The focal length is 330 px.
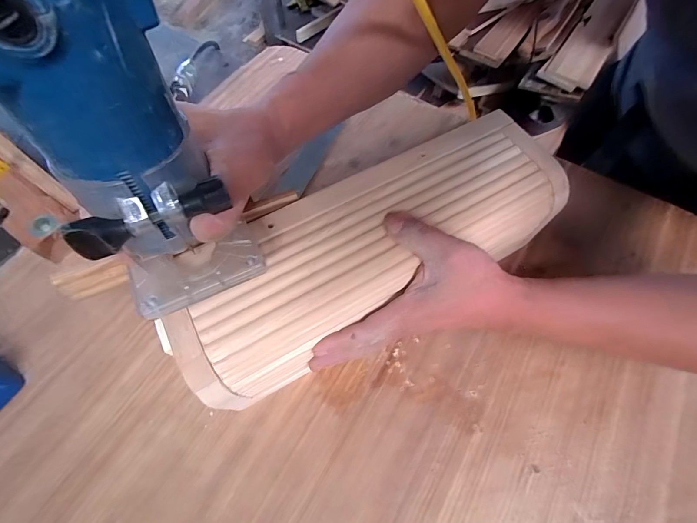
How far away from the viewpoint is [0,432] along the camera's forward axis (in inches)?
12.76

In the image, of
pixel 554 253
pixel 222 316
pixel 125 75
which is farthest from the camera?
pixel 554 253

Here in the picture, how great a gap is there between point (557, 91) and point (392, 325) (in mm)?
1141

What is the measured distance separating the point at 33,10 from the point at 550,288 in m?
0.328

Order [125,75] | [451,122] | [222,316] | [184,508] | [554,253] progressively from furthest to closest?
[451,122] → [554,253] → [184,508] → [222,316] → [125,75]

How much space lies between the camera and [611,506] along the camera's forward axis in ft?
0.959

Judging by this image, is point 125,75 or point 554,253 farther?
point 554,253

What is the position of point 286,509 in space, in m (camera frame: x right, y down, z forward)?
(-0.056, 0.222, 0.299)

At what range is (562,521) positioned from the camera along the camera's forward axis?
0.290m

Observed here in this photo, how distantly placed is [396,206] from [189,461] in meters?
0.309

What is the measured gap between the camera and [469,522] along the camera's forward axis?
0.293 m

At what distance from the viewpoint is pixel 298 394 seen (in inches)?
13.36

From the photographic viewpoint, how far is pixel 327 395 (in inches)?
13.33

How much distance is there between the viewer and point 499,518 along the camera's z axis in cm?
29.3

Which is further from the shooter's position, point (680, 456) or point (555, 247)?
point (555, 247)

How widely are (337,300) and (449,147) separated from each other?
7.43 inches

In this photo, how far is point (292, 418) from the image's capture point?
33.1 cm

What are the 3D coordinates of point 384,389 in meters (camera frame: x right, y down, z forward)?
(0.037, 0.131, 0.341)

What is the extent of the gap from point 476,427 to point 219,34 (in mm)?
2287

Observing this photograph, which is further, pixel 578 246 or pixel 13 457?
pixel 578 246

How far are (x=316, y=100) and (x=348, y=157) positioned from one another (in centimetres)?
19.4

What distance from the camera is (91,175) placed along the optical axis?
0.153m

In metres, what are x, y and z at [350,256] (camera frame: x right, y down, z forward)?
(0.001, -0.004, 0.280)
